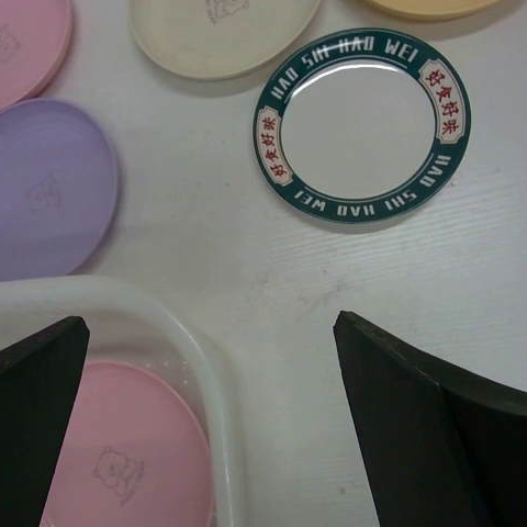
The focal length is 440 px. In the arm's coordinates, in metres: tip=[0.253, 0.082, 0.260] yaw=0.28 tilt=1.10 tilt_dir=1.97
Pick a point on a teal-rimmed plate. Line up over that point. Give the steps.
Teal-rimmed plate: at (363, 123)
Going straight down, the gripper lands at: (288, 345)
Error right in the picture: about 0.078 m
Error up in the picture: about 0.191 m
Picture right, in the arm's axes = (cos(yaw), sin(yaw)) = (cos(0.28), sin(0.28)) = (0.961, 0.276)
Picture up, in the arm's axes = (-sin(yaw), cos(yaw)) = (-0.276, 0.961)
Move = error right * picture right + error up * picture up = 0.078 * (0.961, 0.276) + 0.191 * (-0.276, 0.961) = (0.022, 0.205) m
Target = tip + move = (0.253, 0.082) + (0.022, 0.205) = (0.275, 0.287) m
Length of the move = sqrt(0.022^2 + 0.205^2) = 0.206 m
Lined up already (within 0.02 m)? 0.206 >= 0.02, so no
